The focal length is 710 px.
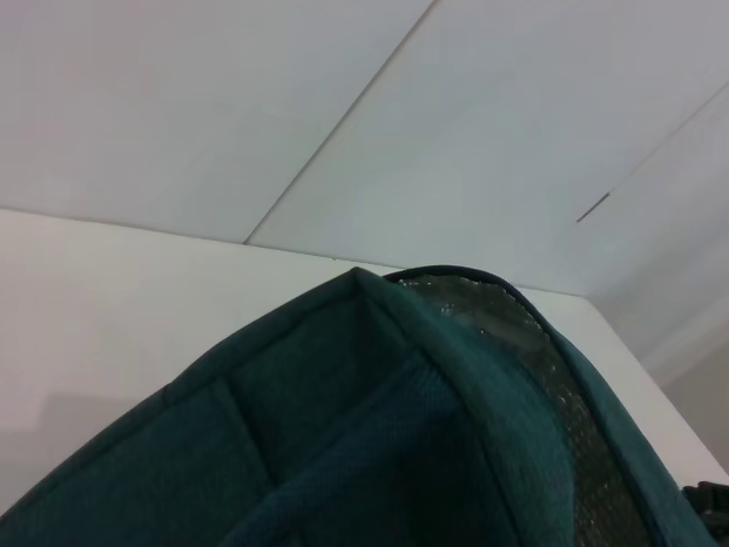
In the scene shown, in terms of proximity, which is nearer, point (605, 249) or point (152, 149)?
point (152, 149)

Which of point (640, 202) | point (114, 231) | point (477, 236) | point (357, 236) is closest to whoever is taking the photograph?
point (114, 231)

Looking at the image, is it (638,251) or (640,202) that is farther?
(638,251)

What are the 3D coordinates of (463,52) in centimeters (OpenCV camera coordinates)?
(6.2, -14.0, 45.6)

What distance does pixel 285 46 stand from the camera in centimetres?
38.9

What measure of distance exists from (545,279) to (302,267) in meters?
0.382

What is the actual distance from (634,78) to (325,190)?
264mm

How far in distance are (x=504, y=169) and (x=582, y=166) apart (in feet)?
0.327

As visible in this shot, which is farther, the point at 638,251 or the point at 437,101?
the point at 638,251

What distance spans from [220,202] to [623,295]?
714mm

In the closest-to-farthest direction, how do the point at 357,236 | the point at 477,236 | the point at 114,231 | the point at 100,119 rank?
1. the point at 100,119
2. the point at 114,231
3. the point at 357,236
4. the point at 477,236

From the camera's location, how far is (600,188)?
69.9 centimetres

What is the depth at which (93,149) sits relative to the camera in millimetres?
387

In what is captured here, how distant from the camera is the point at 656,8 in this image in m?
0.510

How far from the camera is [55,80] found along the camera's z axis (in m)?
0.344

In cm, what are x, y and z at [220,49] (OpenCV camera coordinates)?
(-7.5, -11.6, 37.2)

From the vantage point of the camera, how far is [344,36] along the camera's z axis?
1.322 feet

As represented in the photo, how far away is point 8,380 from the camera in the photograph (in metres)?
0.324

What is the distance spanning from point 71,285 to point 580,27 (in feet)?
1.191

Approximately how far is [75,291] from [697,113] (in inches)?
22.07

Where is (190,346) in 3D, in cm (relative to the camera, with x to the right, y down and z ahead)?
(-10.1, 4.3, 41.5)

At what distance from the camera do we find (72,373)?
1.145 feet

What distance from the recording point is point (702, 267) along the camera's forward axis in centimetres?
107.1
